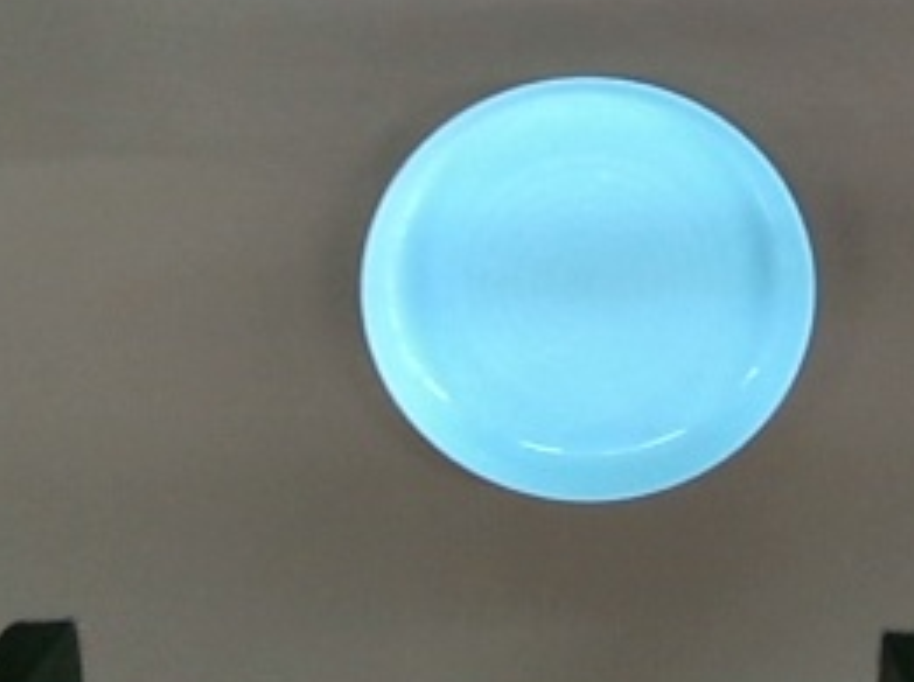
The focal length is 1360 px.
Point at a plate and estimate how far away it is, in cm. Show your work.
Pixel: (586, 257)
Edges: (362, 288), (814, 288)
Size in pixels = 814 − 362 = 452 px
True size ≈ 18.5 cm
Depth = focal length × true size ÷ size in pixels = 1360 × 18.5 ÷ 452 = 55.7 cm
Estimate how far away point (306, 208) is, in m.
0.563
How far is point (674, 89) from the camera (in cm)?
54.8
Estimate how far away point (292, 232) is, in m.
0.565
